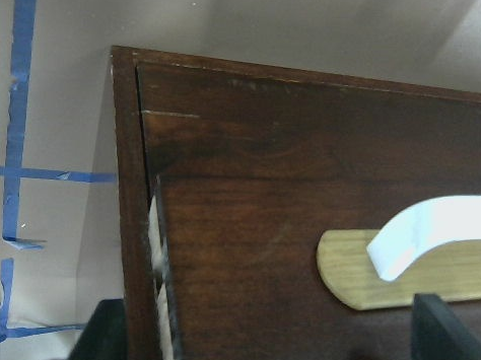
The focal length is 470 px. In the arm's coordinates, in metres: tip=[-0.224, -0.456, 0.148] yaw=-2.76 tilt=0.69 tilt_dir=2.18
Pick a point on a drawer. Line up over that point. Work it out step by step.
Drawer: pixel (307, 191)
Going straight down, the gripper lands at: (265, 310)
Offset right in the picture ≈ 0.032 m
Offset up in the picture ≈ -0.006 m, ignoring height (the point only appears above the landing spot because of the viewpoint)
Picture right, in the arm's axes = (cos(yaw), sin(yaw)) = (cos(-2.76), sin(-2.76)) = (-0.928, -0.372)
Picture up, in the arm's axes = (-sin(yaw), cos(yaw)) = (0.372, -0.928)
Move = offset right * picture right + offset up * picture up = 0.032 * (-0.928, -0.372) + (-0.006) * (0.372, -0.928) = (-0.032, -0.006) m
New position = tip + move = (-0.224, -0.456) + (-0.032, -0.006) = (-0.256, -0.462) m
Length of the move = sqrt((-0.032)^2 + (-0.006)^2) = 0.033 m
Already lined up (within 0.02 m)? 0.033 >= 0.02, so no
